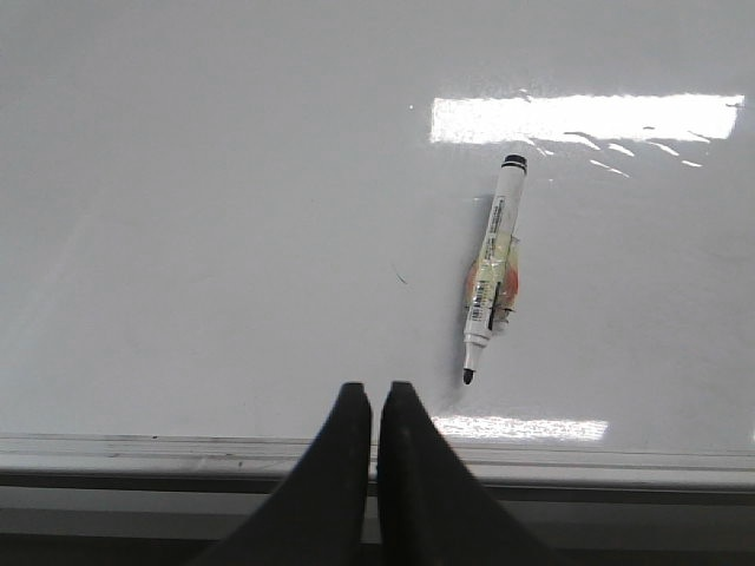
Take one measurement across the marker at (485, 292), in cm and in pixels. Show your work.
Real span ≈ 13.8 cm
Edge pixels: (468, 384), (513, 155)
Span in pixels = √((513 − 468)² + (384 − 155)²) = 233 px
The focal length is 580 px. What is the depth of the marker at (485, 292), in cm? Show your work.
Depth = focal length × real span ÷ span in pixels = 580 × 13.8 ÷ 233 = 34.4 cm
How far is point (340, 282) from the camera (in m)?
0.345
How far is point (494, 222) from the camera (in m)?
0.339
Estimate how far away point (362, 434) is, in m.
0.093
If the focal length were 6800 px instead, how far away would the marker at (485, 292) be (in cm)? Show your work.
Depth = focal length × real span ÷ span in pixels = 6800 × 13.8 ÷ 233 = 402.7 cm
